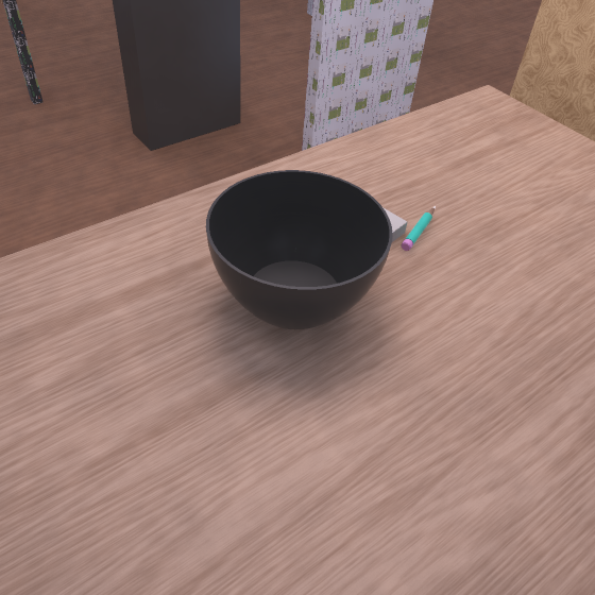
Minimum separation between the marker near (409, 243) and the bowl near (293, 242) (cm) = 7.4 cm
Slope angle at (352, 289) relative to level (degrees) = 85°
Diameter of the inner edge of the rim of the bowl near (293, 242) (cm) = 16.1 cm
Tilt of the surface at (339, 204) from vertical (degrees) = 12°
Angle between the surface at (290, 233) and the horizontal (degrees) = 60°
